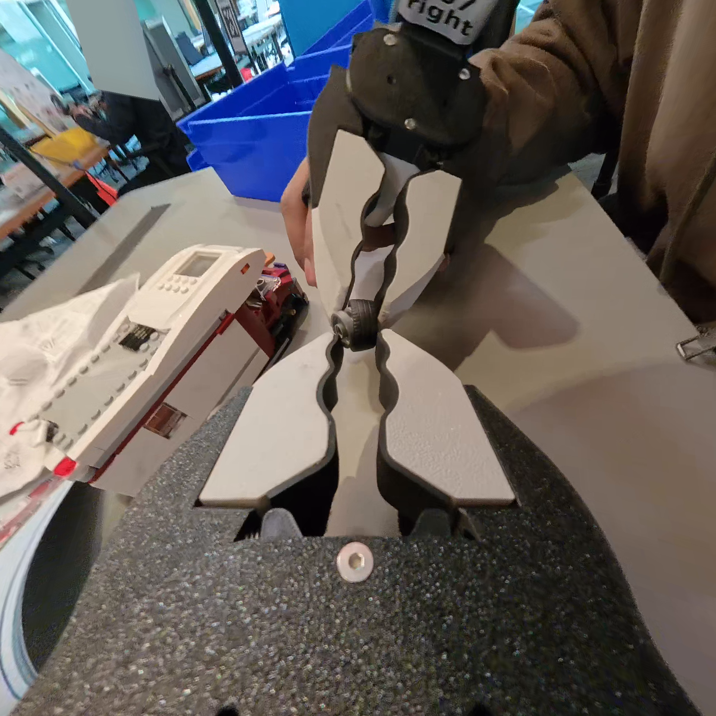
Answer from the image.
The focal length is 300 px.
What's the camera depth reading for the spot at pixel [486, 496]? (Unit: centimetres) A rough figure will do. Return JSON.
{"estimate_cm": 6}
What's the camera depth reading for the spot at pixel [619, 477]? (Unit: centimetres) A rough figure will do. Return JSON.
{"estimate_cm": 14}
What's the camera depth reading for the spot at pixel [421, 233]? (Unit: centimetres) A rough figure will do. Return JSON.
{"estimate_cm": 15}
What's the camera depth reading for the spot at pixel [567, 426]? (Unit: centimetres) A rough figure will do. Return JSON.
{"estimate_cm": 16}
